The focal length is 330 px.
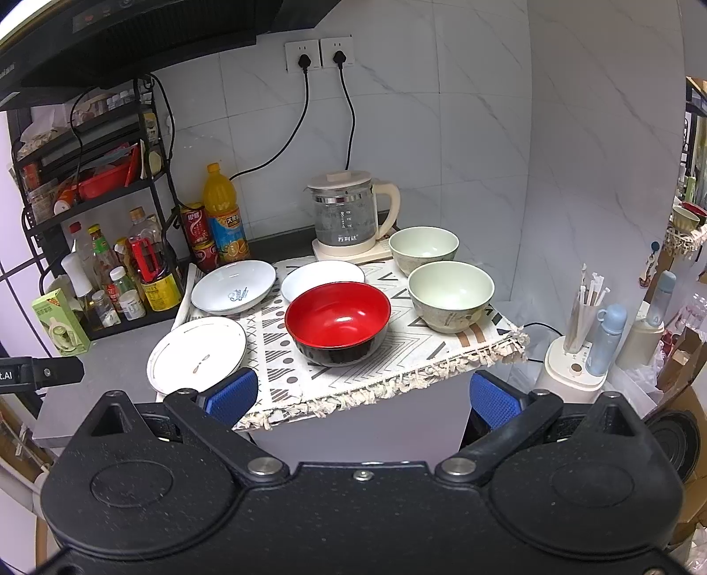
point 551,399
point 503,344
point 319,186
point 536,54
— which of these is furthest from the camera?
point 536,54

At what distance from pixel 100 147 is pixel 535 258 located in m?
1.429

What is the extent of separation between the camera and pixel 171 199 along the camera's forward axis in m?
0.702

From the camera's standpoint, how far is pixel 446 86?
31.06 inches

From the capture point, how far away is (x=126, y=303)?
2.016ft

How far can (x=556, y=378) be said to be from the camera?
0.739m

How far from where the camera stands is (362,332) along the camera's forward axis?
1.775ft

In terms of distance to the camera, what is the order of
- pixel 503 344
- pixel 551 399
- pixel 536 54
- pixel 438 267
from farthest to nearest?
pixel 536 54
pixel 438 267
pixel 503 344
pixel 551 399

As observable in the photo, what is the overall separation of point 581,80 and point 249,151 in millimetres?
976

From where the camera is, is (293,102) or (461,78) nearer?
(293,102)

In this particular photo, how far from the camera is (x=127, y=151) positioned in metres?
0.521

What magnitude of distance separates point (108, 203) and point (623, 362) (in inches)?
61.92

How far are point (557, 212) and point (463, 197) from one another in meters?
0.342

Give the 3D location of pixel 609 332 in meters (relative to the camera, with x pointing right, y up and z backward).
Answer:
(0.600, -0.099, -0.631)

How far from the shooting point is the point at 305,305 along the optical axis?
21.51 inches

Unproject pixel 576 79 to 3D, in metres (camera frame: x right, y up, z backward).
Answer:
(0.647, 0.641, -0.678)

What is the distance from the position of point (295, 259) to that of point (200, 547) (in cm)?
79.8

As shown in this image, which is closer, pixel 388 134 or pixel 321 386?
pixel 321 386

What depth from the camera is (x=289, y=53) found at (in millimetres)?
620

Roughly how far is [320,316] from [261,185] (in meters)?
0.430

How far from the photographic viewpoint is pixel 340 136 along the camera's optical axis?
2.576ft

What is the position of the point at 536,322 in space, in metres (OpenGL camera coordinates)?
(0.686, -0.119, -1.168)

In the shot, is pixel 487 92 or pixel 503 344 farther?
pixel 487 92
